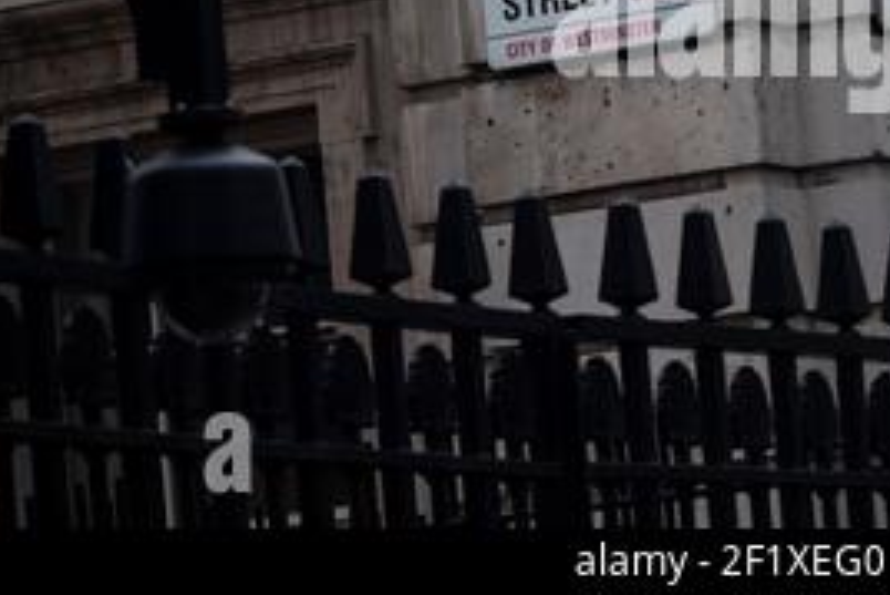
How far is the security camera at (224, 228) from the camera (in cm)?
840.6
